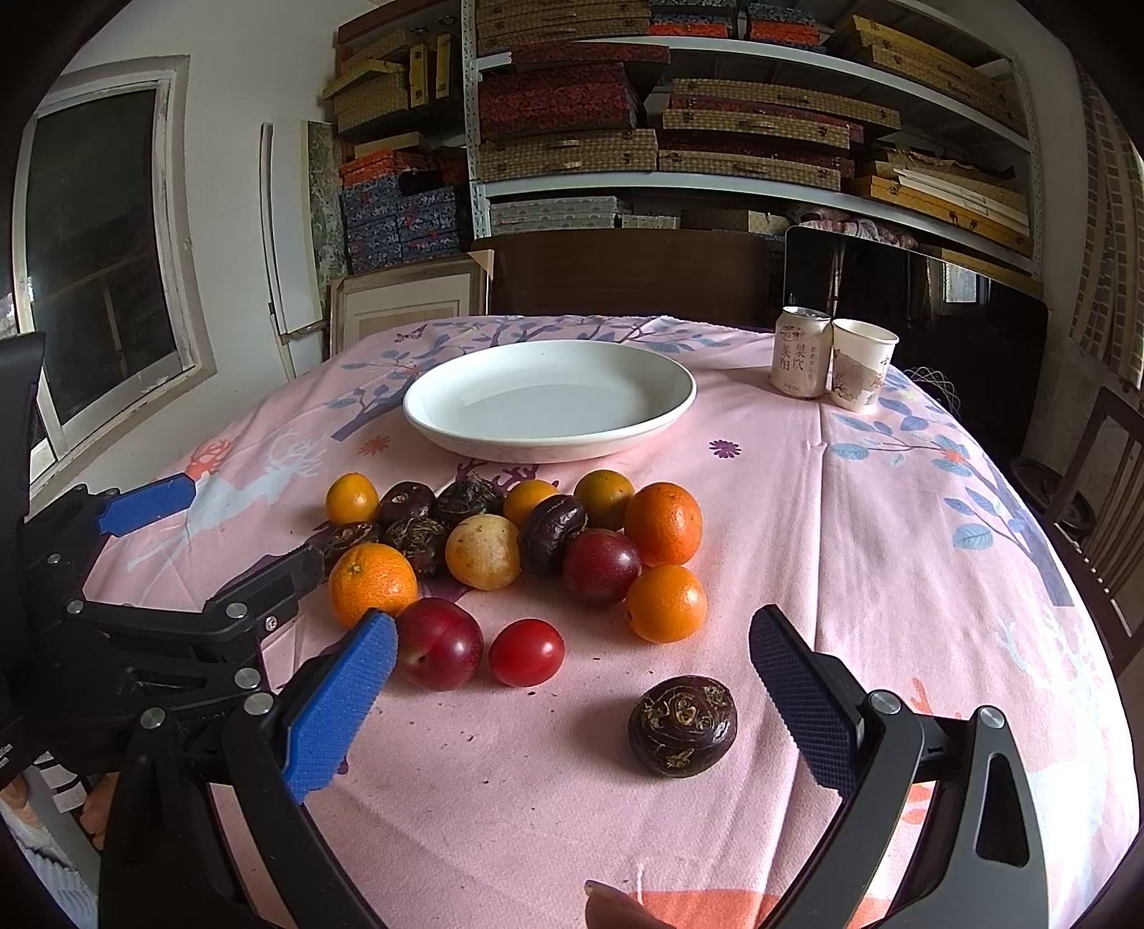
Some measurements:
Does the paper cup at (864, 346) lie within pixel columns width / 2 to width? Yes.
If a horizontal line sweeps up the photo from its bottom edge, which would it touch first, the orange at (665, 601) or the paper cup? The orange.
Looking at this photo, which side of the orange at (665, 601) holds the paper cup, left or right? Right.
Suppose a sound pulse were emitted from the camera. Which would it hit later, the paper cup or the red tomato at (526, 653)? The paper cup.
